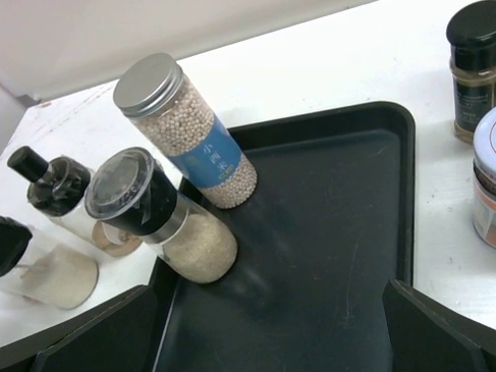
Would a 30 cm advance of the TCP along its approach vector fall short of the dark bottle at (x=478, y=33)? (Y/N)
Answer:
N
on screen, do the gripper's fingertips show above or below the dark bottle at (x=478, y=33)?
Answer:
below
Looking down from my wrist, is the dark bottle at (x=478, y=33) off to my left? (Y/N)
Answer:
N
